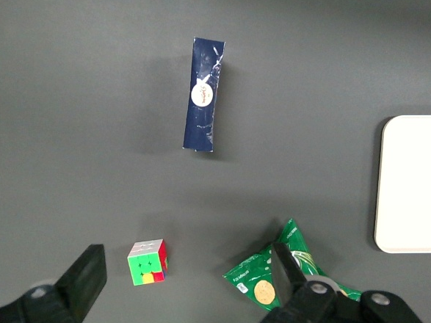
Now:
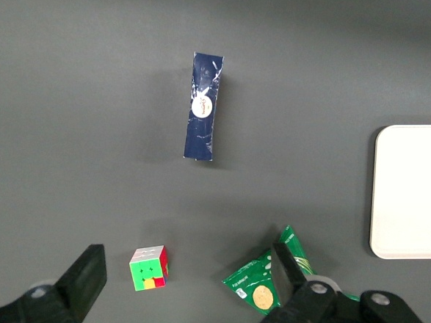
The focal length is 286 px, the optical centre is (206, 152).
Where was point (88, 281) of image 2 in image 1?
on the gripper
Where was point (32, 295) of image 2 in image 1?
on the gripper
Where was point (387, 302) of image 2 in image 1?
on the gripper
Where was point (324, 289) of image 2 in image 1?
on the gripper
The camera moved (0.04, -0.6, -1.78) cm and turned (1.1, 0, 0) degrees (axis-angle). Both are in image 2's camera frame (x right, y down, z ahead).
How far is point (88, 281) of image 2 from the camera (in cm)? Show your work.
Same point in image 1: it moves with the camera, so can't triangulate
Estimated depth ~ 12.9 cm
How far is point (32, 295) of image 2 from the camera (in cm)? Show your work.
Same point in image 1: it moves with the camera, so can't triangulate
Estimated depth ~ 10.3 cm
